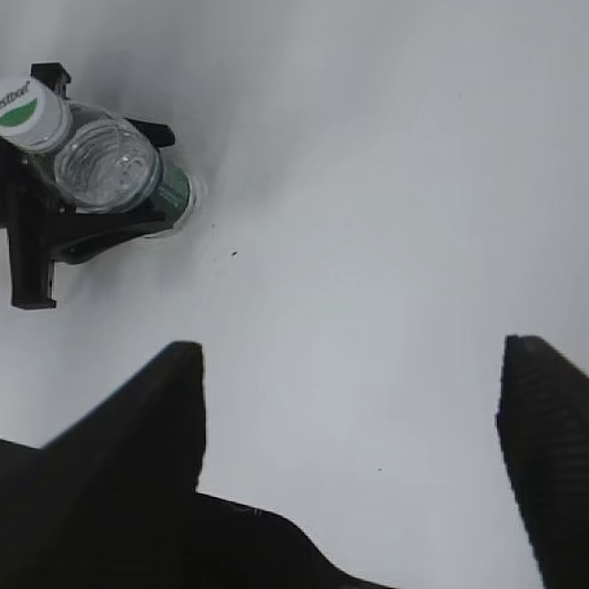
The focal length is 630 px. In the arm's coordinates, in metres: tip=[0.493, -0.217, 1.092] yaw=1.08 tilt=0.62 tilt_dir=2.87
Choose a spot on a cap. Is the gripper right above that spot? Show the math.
Cap: at (25, 113)
Going straight down, the gripper lands at: (416, 371)
Offset right in the picture: about -0.180 m
Offset up in the picture: about 0.126 m
Picture right, in the arm's axes = (cos(yaw), sin(yaw)) = (cos(1.08), sin(1.08)) = (0.471, 0.882)
Picture up, in the arm's axes = (-sin(yaw), cos(yaw)) = (-0.882, 0.471)
Move = offset right * picture right + offset up * picture up = -0.180 * (0.471, 0.882) + 0.126 * (-0.882, 0.471) = (-0.196, -0.099) m
Goal = tip + move = (0.493, -0.217) + (-0.196, -0.099) = (0.297, -0.316) m
Length of the move = sqrt((-0.196)^2 + (-0.099)^2) = 0.220 m
Lined up (within 0.02 m)? 0.220 >= 0.02, so no
